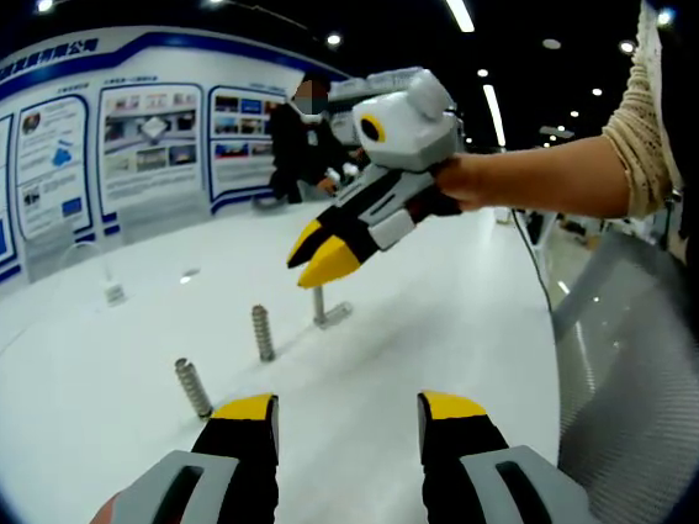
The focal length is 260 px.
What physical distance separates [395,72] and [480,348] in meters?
2.77

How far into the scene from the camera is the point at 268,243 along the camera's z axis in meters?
0.64

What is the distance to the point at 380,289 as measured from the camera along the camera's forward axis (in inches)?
15.31

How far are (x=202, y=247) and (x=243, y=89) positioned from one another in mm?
2231

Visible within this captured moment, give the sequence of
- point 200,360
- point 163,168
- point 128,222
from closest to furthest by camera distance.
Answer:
point 200,360
point 128,222
point 163,168

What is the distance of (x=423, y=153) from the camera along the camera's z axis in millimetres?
178

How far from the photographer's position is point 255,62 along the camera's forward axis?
1.98 m

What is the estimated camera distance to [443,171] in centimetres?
19.3

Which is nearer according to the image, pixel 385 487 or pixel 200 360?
pixel 385 487

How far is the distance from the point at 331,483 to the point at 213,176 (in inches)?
95.38

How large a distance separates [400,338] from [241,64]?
2.81m

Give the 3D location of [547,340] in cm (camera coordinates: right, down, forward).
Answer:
(24.1, 9.2, 23.9)

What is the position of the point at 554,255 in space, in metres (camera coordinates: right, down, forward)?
(2.730, -0.115, 2.707)

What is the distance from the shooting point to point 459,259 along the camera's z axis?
0.52 meters

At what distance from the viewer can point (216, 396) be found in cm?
18.3

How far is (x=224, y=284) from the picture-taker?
1.328ft

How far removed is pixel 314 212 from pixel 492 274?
0.81 m

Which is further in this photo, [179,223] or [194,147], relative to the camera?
[194,147]

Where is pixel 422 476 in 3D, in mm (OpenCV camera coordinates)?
(48, 137, 121)

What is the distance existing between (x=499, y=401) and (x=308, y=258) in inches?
8.33

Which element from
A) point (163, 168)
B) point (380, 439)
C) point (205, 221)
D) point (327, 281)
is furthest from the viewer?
point (163, 168)

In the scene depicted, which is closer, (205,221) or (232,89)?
(205,221)

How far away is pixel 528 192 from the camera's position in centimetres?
19.9
